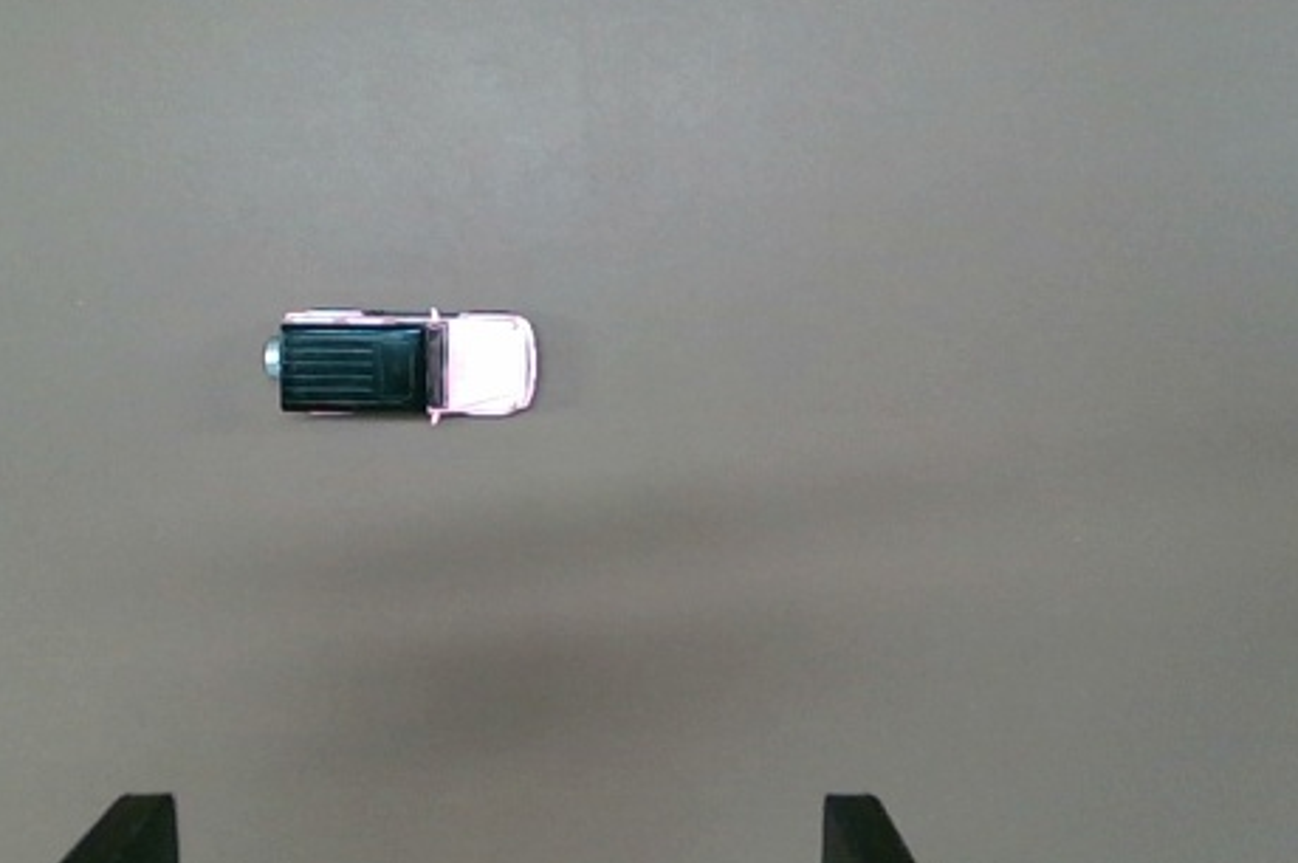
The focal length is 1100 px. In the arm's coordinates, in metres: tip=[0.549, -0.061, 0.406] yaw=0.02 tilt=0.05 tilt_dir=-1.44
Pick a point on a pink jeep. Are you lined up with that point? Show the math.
Pink jeep: pixel (407, 365)
Going straight down, the gripper lands at: (549, 407)
Error right in the image ≈ -0.066 m
Error up in the image ≈ 0.028 m
Image right, in the arm's axes = (cos(yaw), sin(yaw)) = (cos(0.02), sin(0.02)) = (1.000, 0.020)
Image up, in the arm's axes = (-sin(yaw), cos(yaw)) = (-0.020, 1.000)
Move = error right · image right + error up · image up = -0.066 · (1.000, 0.020) + 0.028 · (-0.020, 1.000) = (-0.067, 0.027) m
Goal = tip + move = (0.549, -0.061) + (-0.067, 0.027) = (0.482, -0.034) m
Length of the move = √((-0.067)² + 0.027²) = 0.072 m
Lined up (within 0.02 m)? 0.072 ≥ 0.02, so no
